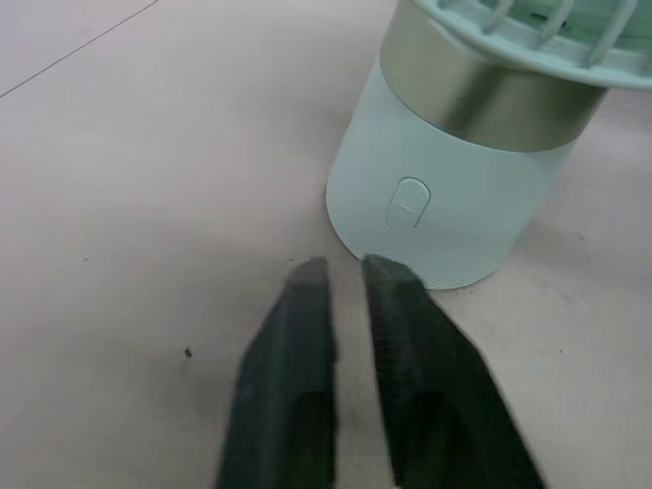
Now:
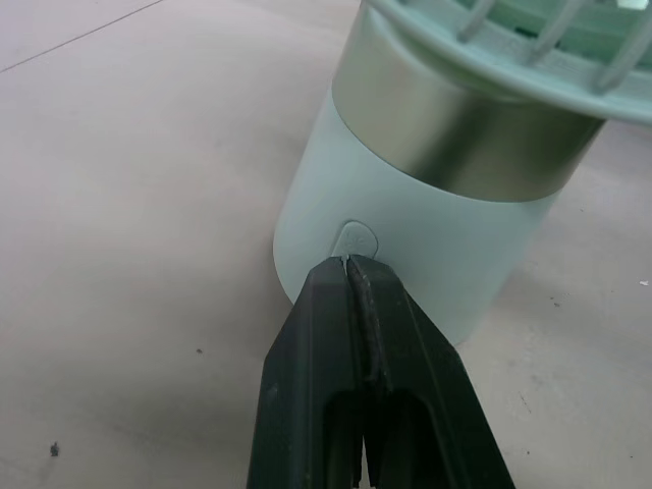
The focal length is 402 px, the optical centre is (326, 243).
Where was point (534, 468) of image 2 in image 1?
[564, 362]
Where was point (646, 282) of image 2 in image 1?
out of view
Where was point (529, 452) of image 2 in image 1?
[559, 351]
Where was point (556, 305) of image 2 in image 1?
[582, 238]
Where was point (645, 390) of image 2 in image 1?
out of view
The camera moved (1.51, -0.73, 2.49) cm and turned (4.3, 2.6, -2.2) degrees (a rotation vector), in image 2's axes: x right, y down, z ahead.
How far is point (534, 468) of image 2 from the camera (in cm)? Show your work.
In image 1: (564, 362)
Lens distortion: small
Corrected for the turn = (564, 362) rotated by (-4.3, -2.6, 2.2) degrees = (540, 401)
Parallax in y = 401 - 468 = -67 px
Pixels from centre = 401 - 243 = 158 px
Depth = (focal length * move down - pixels from centre * move ahead) / parallax = (402 * (-0.73) - 158 * 2.49) / (-67) = (-293.46 - 393.42) / (-67) = -686.88 / (-67) = 10.3 cm
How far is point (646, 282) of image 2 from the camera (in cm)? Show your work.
In image 1: out of view, so can't triangulate
Depth by eye ~ 15.1 cm
